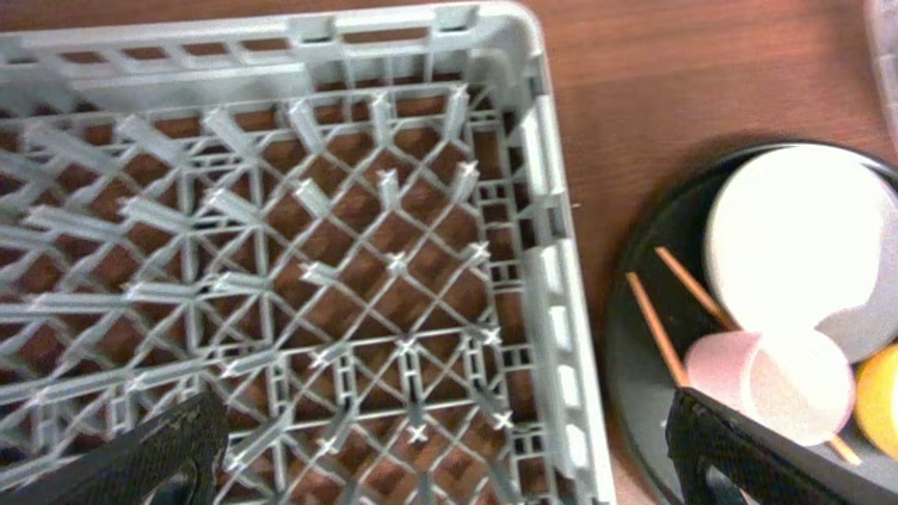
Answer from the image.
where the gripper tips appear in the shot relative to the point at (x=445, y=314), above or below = below
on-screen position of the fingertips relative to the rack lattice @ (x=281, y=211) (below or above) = below
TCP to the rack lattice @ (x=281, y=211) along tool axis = 11 in
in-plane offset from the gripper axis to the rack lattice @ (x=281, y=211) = left: 5 in, down: 2 in
